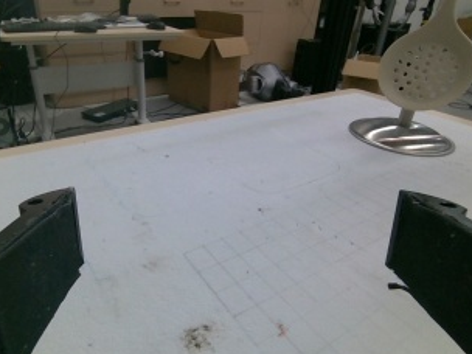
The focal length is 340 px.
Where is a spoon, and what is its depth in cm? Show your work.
Position in the image: (427, 62)
Endpoints: (383, 58), (460, 95)
Span in pixels = √((460 − 383)² + (95 − 58)²) = 85 px
True span ≈ 10.5 cm
Depth = focal length × true span / span in pixels = 340 × 10.5 / 85 = 42.0 cm
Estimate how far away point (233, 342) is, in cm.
21.2
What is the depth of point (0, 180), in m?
0.372
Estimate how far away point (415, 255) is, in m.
0.083
